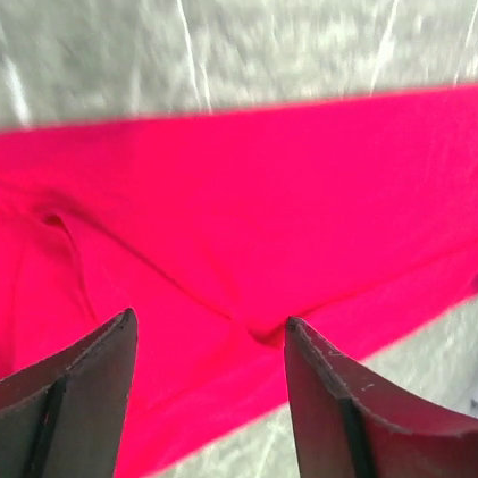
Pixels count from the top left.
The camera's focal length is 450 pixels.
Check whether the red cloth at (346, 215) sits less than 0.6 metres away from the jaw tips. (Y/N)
Y.

